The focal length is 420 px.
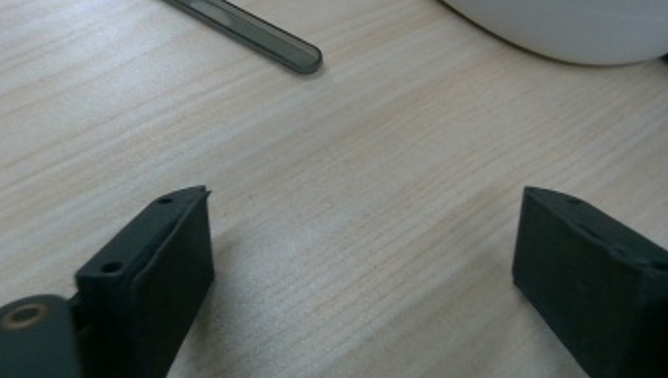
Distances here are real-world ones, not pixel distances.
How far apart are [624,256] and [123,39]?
15.5cm

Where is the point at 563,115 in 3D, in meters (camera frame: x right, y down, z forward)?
(0.074, -0.024, 0.136)

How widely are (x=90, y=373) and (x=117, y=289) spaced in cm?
1.4

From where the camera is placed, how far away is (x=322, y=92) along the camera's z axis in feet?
0.449

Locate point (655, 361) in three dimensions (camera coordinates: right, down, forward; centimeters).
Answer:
(4.9, 2.6, 6.4)

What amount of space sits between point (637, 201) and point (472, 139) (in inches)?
1.96

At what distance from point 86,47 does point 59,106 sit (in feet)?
0.083

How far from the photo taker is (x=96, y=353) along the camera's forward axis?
0.062 m

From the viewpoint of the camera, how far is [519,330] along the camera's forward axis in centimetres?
10.4

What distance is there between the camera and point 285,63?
0.140 metres

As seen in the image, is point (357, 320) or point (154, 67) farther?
point (154, 67)

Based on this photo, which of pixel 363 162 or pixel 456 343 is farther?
pixel 363 162

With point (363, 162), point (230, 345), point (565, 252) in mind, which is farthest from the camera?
point (363, 162)

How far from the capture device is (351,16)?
0.155 metres

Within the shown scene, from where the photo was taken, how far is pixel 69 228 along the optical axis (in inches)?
4.40

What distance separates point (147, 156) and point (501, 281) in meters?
0.104

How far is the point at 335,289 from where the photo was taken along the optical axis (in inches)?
4.22

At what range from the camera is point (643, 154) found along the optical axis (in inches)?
5.11

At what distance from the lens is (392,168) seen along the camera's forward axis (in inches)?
4.89

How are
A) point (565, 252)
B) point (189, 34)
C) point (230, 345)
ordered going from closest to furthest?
point (565, 252) → point (230, 345) → point (189, 34)

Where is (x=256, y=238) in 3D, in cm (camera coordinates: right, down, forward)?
(-2.1, 1.3, 11.3)

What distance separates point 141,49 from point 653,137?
0.170m

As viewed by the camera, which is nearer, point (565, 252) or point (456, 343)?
point (565, 252)
